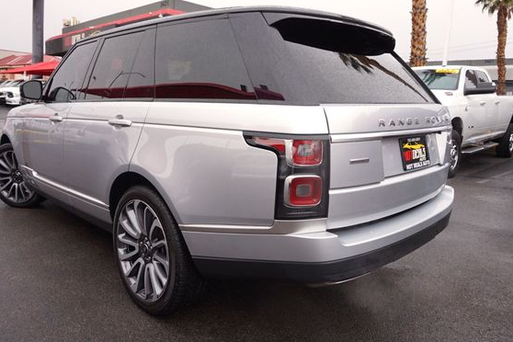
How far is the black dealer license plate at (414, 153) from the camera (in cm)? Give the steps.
Edge pixels: (411, 137), (417, 169)
True size: about 16.6 cm
Size in pixels = sqrt((417 - 411)^2 + (169 - 137)^2) = 33 px
Focal length: about 390 px
Distance from the camera = focal length * true size / size in pixels = 390 * 16.6 / 33 = 196.2 cm
